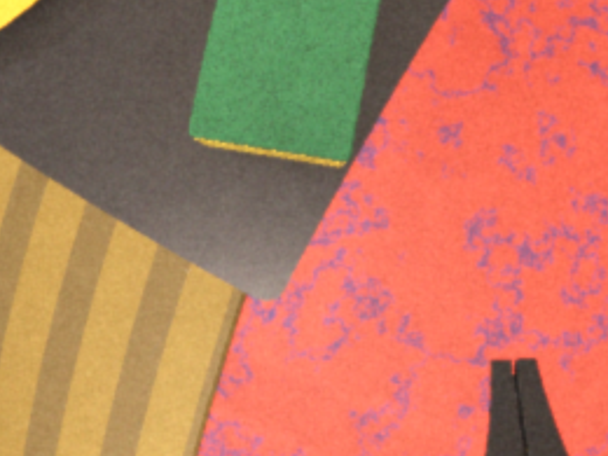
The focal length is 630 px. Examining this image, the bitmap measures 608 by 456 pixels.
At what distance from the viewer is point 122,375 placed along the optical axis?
0.30 m

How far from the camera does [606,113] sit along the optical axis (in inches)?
43.35

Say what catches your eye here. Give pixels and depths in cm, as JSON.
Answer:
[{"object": "sponge", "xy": [291, 36], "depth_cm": 26.0}]

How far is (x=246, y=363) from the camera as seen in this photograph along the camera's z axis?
1.11 metres

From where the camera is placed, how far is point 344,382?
1.11 m

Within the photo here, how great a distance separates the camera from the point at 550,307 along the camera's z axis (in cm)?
111.1

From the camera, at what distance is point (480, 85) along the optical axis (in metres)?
1.10

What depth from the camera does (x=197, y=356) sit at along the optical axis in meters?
0.30
